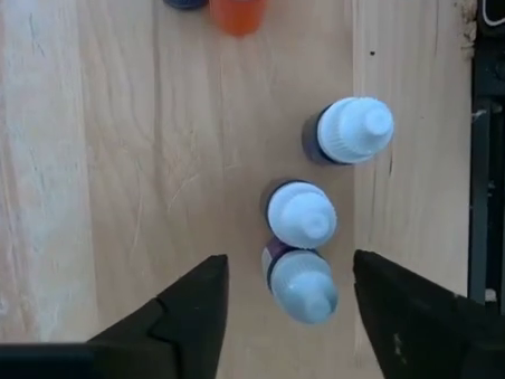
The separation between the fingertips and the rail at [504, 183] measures 9.1 centimeters.
